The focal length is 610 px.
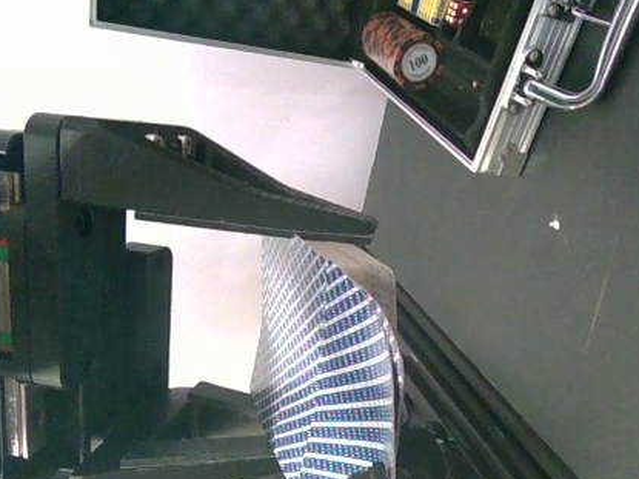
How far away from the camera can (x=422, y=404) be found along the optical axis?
42.6 cm

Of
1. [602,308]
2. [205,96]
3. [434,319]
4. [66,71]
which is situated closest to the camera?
[602,308]

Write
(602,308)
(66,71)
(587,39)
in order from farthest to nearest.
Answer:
(66,71)
(587,39)
(602,308)

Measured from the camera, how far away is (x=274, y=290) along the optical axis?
0.181 m

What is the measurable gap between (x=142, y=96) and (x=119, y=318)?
0.395 meters

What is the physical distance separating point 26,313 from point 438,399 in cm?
31.8

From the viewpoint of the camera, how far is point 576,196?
31.3cm

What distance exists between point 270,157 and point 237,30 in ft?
0.496

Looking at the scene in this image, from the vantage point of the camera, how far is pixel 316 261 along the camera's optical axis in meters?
0.147

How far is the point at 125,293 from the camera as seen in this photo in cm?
18.9

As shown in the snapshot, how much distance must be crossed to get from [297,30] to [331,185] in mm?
181

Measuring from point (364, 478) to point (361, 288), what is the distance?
4.6 cm

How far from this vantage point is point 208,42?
46.2cm

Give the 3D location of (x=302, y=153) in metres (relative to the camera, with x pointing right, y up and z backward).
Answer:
(-0.015, 0.084, -0.607)

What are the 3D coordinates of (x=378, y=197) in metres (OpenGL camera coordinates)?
(0.053, 0.036, -0.541)

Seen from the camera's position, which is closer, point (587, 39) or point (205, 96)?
point (587, 39)

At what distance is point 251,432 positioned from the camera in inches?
7.68

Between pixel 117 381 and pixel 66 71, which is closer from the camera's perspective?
pixel 117 381

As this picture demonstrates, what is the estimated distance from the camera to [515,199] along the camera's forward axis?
36.1 centimetres

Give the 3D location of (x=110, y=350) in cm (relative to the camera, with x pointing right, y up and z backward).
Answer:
(-6.1, -3.3, -18.1)

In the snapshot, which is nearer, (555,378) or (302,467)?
(302,467)

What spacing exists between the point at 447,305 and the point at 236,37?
254 mm

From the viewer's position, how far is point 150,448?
0.565 feet
